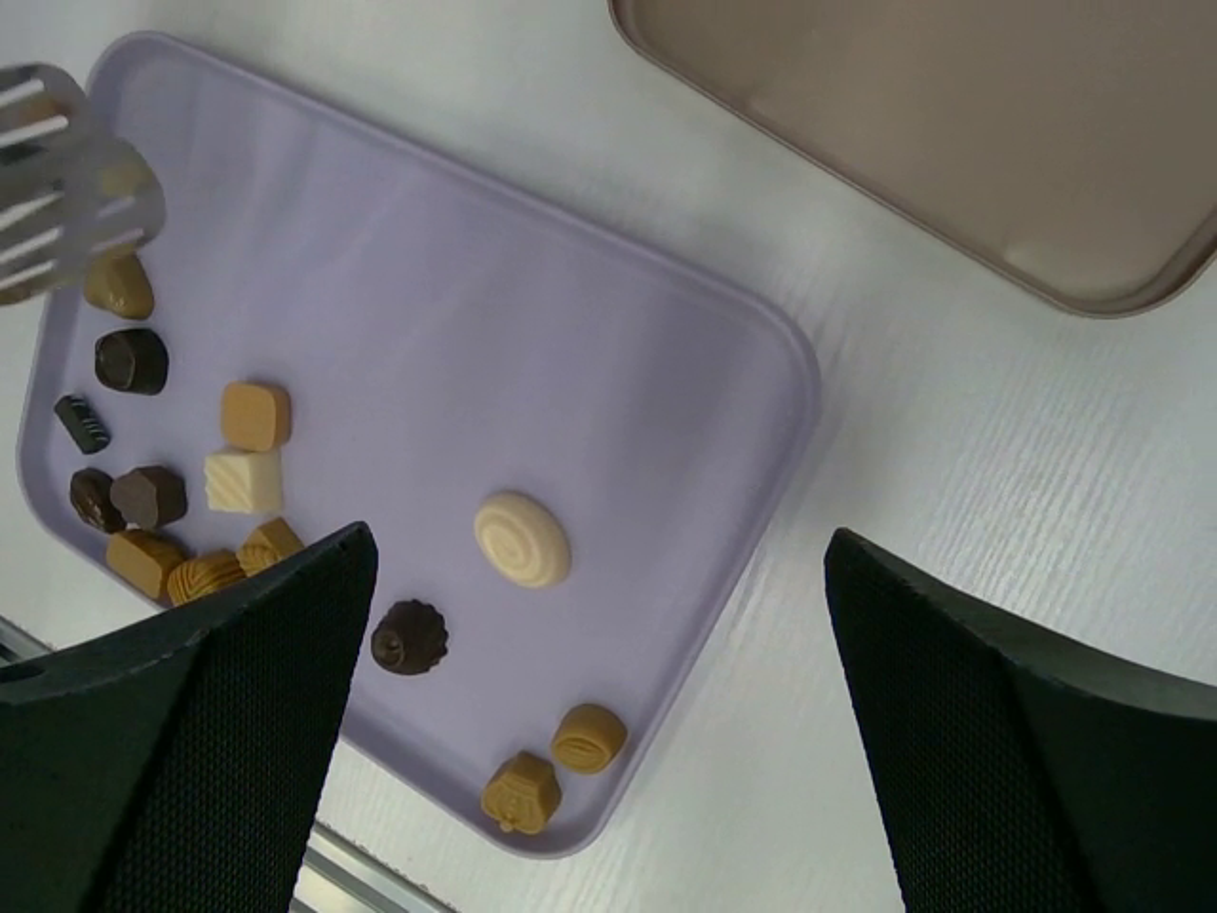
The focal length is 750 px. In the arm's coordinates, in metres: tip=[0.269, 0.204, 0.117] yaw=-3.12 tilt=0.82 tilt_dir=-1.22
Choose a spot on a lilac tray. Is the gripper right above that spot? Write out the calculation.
Lilac tray: at (470, 343)
Spot straight below the gripper: (705, 479)
Gap right in the image: about -0.085 m
Gap up in the image: about 0.045 m
Image right, in the arm's axes = (cos(yaw), sin(yaw)) = (cos(-3.12), sin(-3.12)) = (-1.000, -0.022)
Image up, in the arm's axes = (-sin(yaw), cos(yaw)) = (0.022, -1.000)
Move = gap right * image right + gap up * image up = -0.085 * (-1.000, -0.022) + 0.045 * (0.022, -1.000) = (0.086, -0.043) m
New position = tip + move = (0.269, 0.204) + (0.086, -0.043) = (0.355, 0.161) m
Distance to move = sqrt(0.086^2 + (-0.043)^2) = 0.096 m
Lined up (within 0.02 m)? 0.096 >= 0.02, so no
